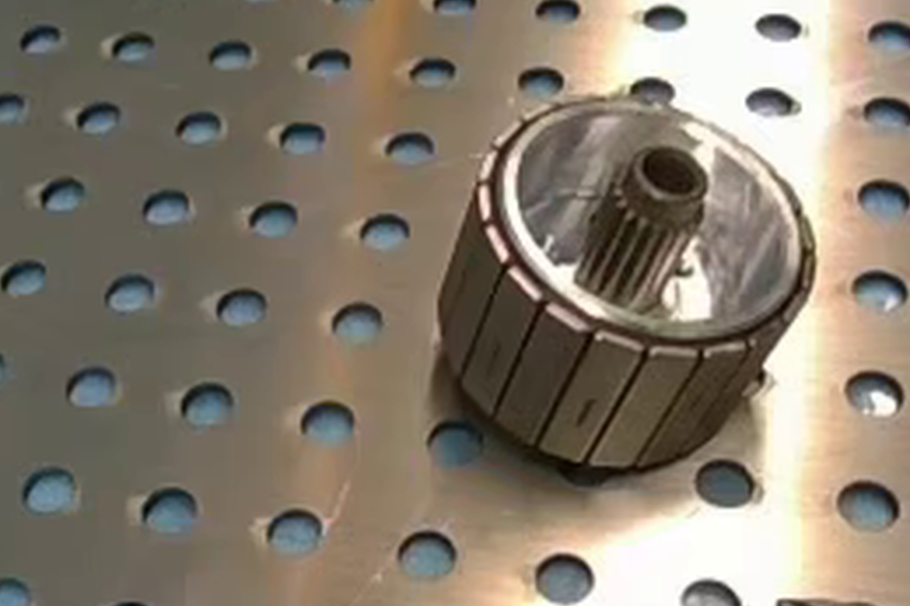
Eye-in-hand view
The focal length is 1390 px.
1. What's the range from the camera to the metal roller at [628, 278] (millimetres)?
143 millimetres
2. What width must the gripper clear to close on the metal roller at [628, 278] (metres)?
0.035 metres
